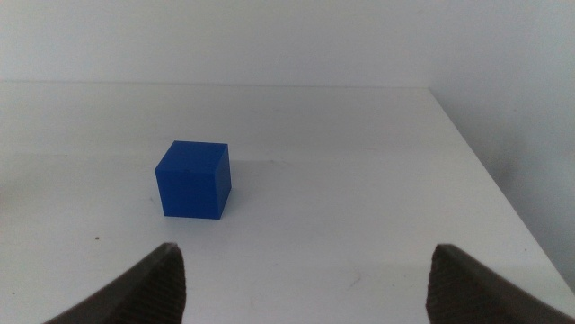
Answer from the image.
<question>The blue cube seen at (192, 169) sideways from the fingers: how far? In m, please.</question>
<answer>left by 0.085m</answer>
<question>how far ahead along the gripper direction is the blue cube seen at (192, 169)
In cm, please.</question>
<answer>around 21.4cm</answer>
